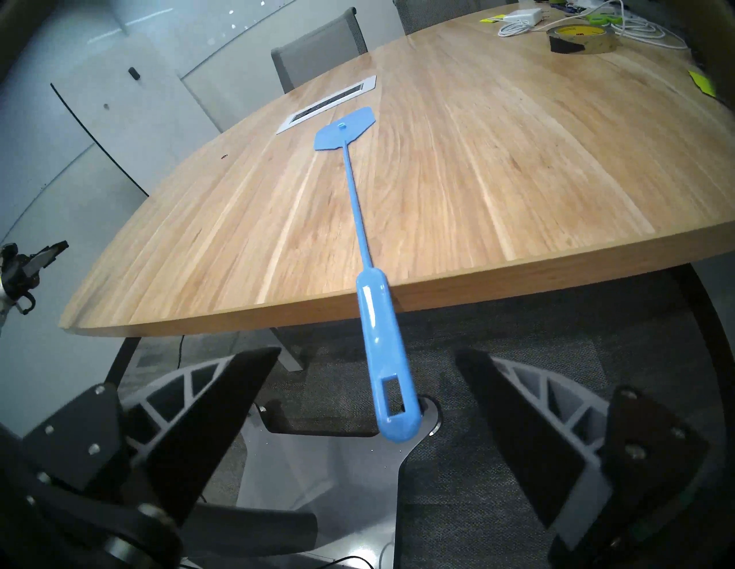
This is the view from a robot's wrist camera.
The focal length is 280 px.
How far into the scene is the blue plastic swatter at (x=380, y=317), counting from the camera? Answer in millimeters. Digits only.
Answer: 169
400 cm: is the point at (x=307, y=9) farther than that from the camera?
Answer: No.
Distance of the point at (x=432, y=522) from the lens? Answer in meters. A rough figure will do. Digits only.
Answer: 0.62
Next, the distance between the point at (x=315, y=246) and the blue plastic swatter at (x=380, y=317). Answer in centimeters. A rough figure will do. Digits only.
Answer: 12
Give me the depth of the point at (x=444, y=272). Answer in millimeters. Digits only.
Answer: 179
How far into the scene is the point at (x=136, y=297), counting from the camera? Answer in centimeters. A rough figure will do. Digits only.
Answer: 39
